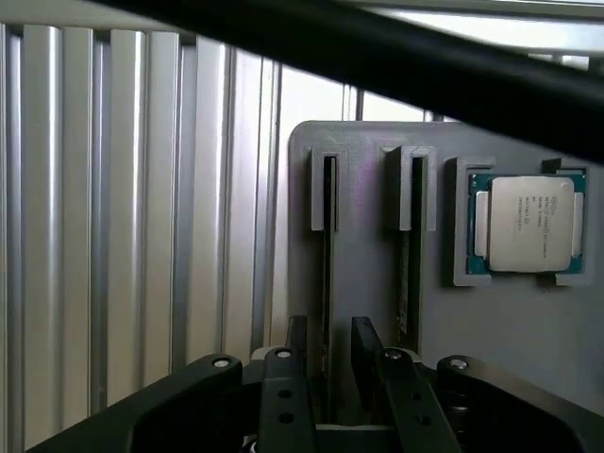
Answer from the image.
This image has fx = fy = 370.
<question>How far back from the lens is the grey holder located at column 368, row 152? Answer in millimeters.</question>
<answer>Around 174 millimeters.</answer>
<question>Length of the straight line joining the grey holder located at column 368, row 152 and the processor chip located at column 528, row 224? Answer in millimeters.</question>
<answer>Around 78 millimeters.</answer>
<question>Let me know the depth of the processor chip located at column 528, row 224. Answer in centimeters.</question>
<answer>Around 16.2 centimeters.</answer>
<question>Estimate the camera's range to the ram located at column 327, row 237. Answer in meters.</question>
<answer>Around 0.161 meters.</answer>
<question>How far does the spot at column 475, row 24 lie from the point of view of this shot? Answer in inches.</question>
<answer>Around 7.1 inches.</answer>
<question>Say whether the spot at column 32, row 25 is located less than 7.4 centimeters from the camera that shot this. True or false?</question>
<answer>False.</answer>
